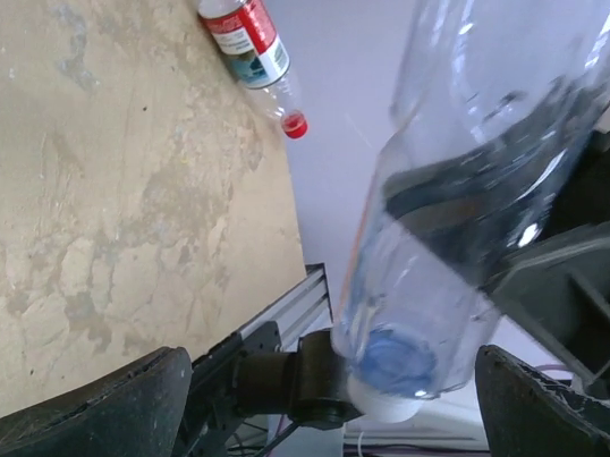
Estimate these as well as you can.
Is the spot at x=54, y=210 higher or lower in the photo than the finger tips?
higher
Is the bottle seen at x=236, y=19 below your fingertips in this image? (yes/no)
no
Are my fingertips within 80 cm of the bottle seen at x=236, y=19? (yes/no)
yes
